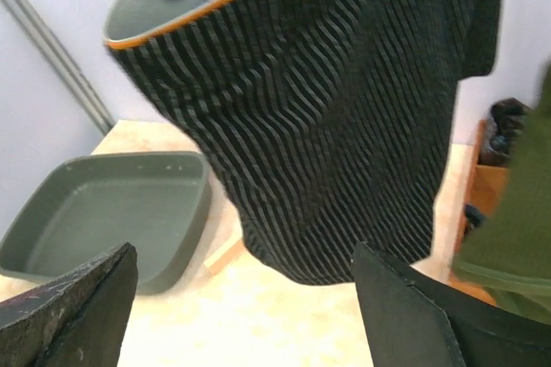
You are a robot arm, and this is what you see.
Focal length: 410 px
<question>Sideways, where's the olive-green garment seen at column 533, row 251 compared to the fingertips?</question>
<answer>My estimate is 3.5 in to the right.</answer>
